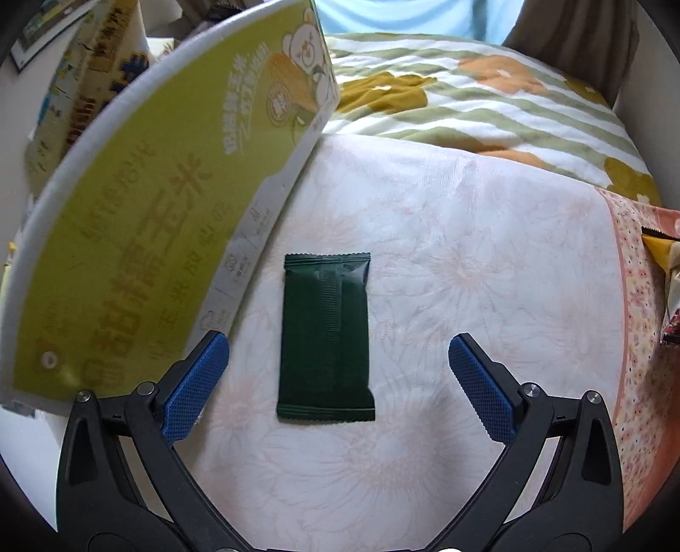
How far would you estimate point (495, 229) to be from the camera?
0.482 ft

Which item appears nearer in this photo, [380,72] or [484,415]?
[484,415]

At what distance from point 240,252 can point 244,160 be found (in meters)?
0.051

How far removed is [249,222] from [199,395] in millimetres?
96

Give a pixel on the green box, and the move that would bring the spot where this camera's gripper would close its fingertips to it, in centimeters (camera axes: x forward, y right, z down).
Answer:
(140, 237), offset (-5.6, -7.1, -4.3)

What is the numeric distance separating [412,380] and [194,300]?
11.4 cm

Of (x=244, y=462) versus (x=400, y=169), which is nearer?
(x=244, y=462)

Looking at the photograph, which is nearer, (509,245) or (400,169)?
(509,245)

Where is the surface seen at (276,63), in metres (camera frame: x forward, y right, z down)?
(0.117, -0.037, -0.114)

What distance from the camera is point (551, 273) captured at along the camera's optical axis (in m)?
0.125

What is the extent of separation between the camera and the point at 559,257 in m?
0.128

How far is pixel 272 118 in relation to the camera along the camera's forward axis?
0.133 metres

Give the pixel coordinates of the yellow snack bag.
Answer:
[663, 263]

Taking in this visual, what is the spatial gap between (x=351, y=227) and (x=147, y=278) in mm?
122

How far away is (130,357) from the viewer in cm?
7.4

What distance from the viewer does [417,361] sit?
0.405 ft

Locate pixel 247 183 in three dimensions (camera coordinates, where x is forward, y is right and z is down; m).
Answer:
(0.131, -0.050, -0.041)

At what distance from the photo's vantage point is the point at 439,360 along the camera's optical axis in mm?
121

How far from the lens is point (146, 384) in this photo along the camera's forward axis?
0.063 meters
